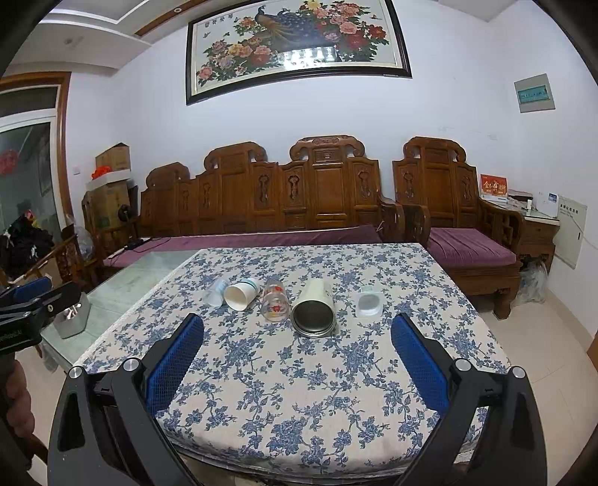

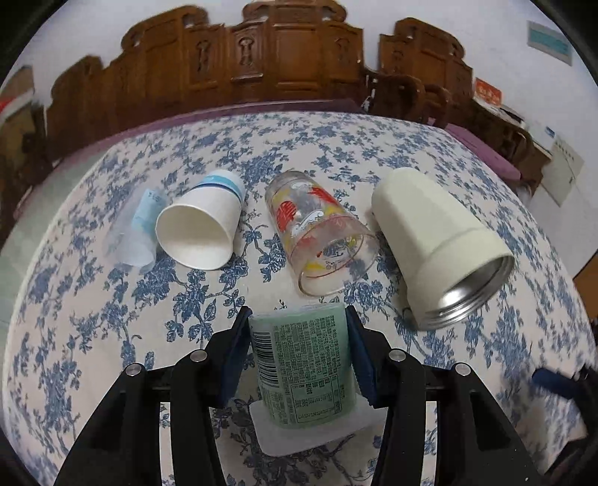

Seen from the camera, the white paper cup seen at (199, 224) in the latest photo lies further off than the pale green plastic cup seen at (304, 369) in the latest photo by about 7.8 centimeters.
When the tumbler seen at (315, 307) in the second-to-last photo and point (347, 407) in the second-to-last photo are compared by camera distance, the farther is the tumbler seen at (315, 307) in the second-to-last photo.
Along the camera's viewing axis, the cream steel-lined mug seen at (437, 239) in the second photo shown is 13.1 centimeters out.
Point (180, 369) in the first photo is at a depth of 8.3 centimeters.
